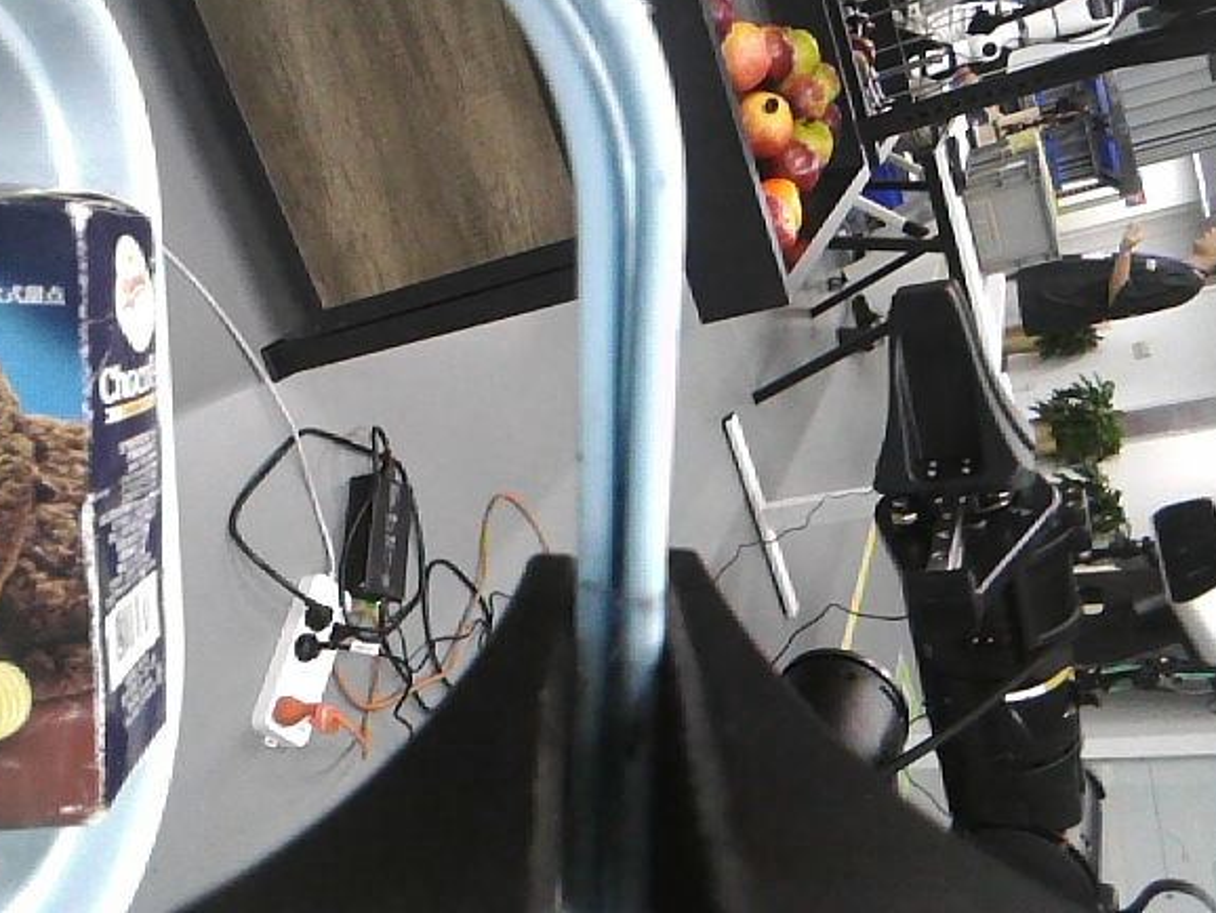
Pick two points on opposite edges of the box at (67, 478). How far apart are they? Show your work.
Real size ≈ 12.0 cm
Edge pixels: (67, 196), (67, 823)
Size in the image = 823 − 196 = 627 px
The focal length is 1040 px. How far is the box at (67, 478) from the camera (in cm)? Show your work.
Distance = focal length × real size / size in the image = 1040 × 12.0 / 627 = 19.9 cm
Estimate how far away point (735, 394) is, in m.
3.177
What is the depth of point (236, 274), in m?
1.377
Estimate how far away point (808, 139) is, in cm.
138.8
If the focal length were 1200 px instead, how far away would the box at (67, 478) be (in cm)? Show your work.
Distance = focal length × real size / size in the image = 1200 × 12.0 / 627 = 23.0 cm
